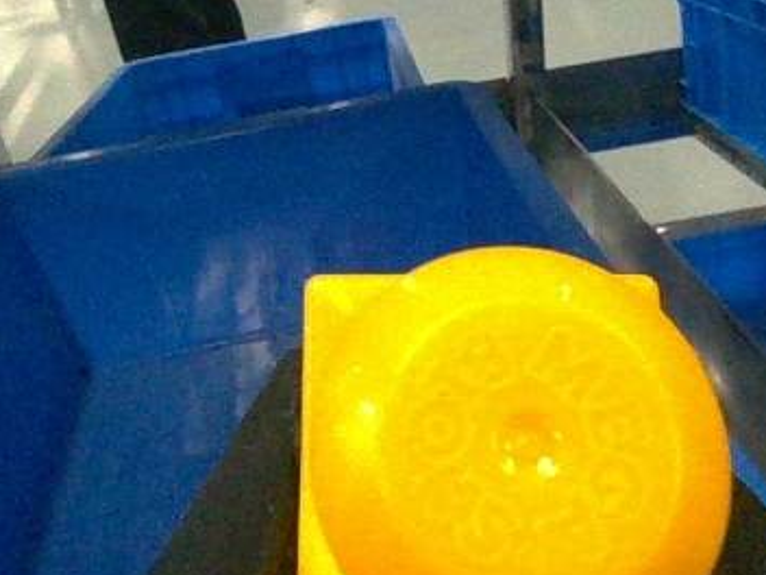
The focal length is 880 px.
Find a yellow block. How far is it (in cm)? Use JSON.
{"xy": [516, 469], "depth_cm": 6.1}
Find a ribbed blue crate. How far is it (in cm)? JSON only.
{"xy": [227, 83], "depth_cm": 100.2}
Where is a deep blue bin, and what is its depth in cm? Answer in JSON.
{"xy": [81, 323], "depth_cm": 63.9}
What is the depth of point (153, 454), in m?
0.57
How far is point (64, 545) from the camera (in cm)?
51.7
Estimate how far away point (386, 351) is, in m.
0.07
